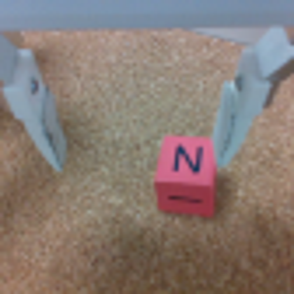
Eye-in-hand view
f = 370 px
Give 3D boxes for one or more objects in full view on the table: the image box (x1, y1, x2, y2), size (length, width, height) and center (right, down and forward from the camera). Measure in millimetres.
red letter cube: [154, 136, 217, 217], [37, 35, 33], [26, 19, 228] mm

